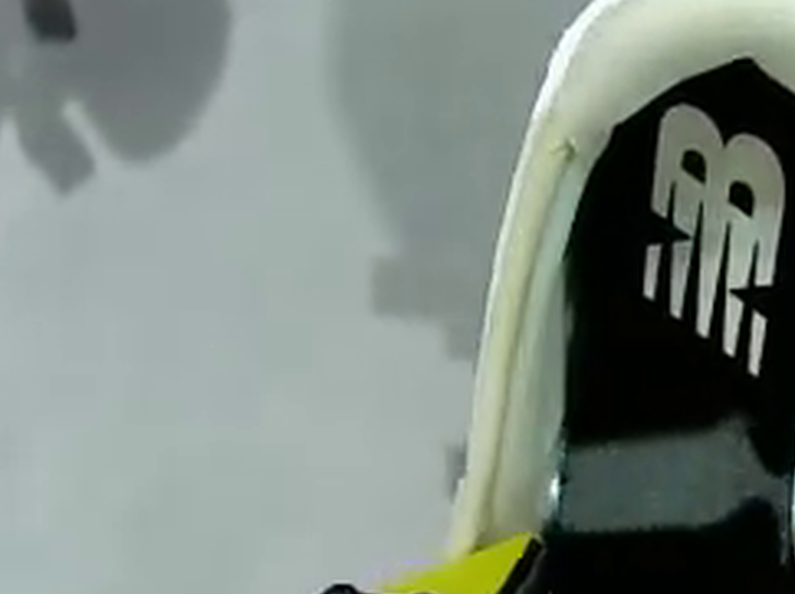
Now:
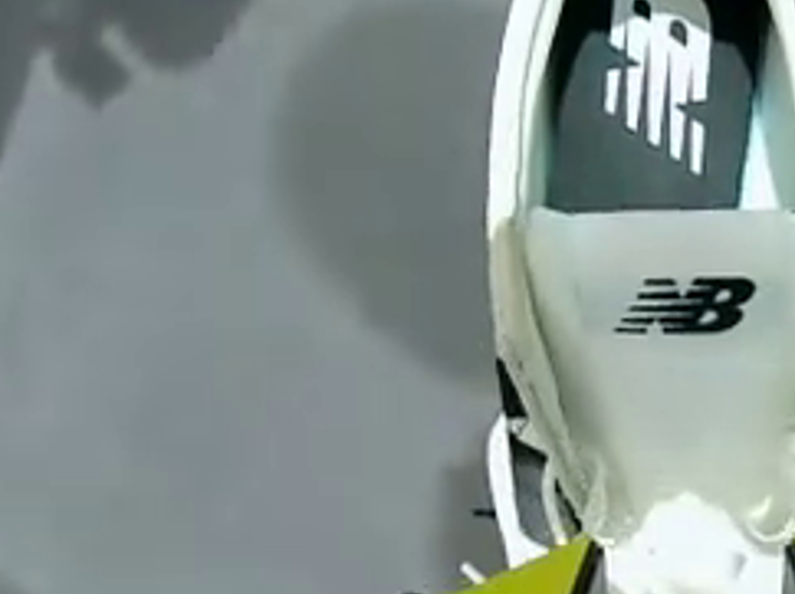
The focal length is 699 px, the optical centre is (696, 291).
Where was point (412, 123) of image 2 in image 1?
[409, 243]
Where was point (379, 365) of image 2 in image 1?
[387, 512]
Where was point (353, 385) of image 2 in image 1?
[360, 528]
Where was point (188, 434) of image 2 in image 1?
[192, 553]
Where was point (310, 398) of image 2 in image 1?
[315, 536]
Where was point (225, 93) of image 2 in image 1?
[197, 190]
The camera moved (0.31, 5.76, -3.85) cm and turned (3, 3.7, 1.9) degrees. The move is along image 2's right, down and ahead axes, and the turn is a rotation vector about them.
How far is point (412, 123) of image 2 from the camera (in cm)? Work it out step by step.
Same point in image 1: (409, 243)
Lens distortion: too large to triangulate
Depth ≈ 22.4 cm
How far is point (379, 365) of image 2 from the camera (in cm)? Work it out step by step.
Same point in image 1: (387, 512)
Lens distortion: too large to triangulate
Depth ≈ 22.6 cm
